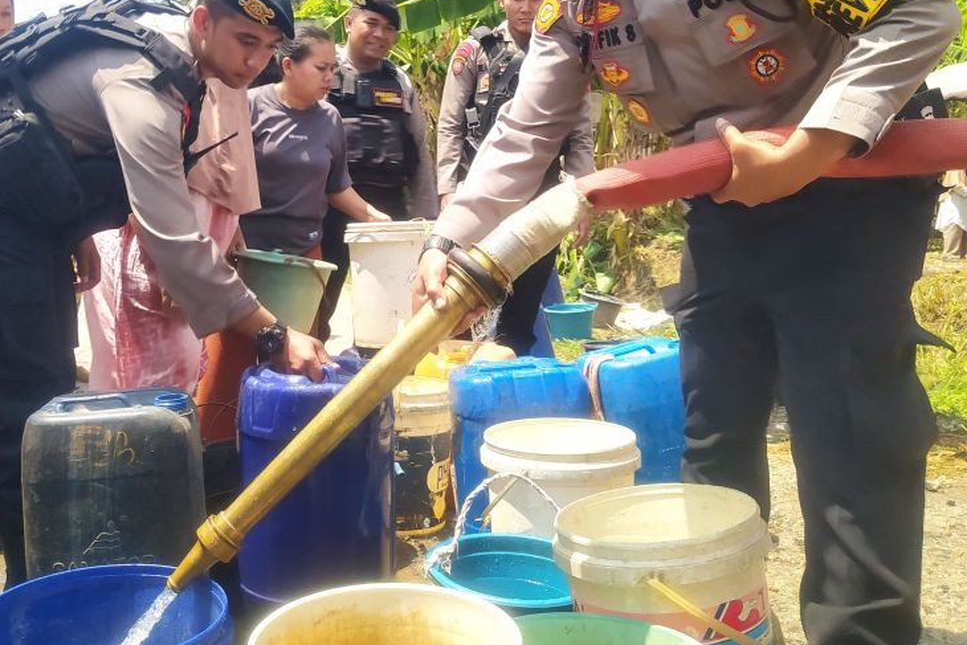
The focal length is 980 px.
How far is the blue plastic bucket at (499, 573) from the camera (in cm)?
239.3
